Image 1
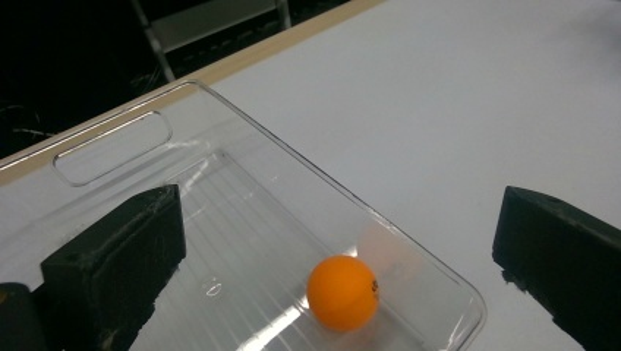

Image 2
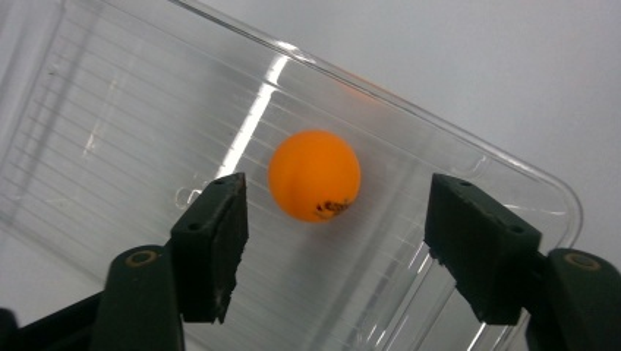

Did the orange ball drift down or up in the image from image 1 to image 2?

up

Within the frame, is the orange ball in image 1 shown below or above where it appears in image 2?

below

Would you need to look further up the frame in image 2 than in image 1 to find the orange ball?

yes

